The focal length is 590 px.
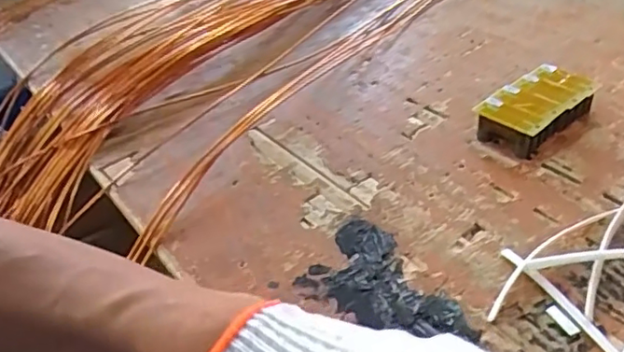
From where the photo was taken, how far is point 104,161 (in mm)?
653

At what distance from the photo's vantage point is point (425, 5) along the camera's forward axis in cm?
91.2

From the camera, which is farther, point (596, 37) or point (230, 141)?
point (596, 37)

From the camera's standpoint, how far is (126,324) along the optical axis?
0.747ft

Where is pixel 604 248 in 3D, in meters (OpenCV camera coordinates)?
(0.237, 0.059, 0.469)

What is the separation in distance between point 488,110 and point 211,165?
291 mm

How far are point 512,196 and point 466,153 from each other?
0.252ft

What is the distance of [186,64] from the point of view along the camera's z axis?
0.773 m

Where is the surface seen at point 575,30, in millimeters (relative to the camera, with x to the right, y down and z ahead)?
(366, -202, 801)

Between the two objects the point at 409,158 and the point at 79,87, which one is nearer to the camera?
the point at 409,158

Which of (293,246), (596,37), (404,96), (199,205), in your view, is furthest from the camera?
(596,37)

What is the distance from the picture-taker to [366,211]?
54.5 centimetres

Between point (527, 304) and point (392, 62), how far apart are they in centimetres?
42.4

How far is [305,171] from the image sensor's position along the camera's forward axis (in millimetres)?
602

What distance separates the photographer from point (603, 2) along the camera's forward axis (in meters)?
0.877

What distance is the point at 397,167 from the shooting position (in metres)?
0.594

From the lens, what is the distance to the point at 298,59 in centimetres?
77.4

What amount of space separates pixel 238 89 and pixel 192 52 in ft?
0.331

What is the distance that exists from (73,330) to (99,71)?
0.648m

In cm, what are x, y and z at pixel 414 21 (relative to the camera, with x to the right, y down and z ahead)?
(15.3, -22.9, 87.0)

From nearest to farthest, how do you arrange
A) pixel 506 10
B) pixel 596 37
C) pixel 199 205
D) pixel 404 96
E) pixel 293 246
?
pixel 293 246
pixel 199 205
pixel 404 96
pixel 596 37
pixel 506 10

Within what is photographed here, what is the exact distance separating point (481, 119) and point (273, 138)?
0.226m

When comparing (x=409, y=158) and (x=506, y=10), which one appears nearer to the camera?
(x=409, y=158)
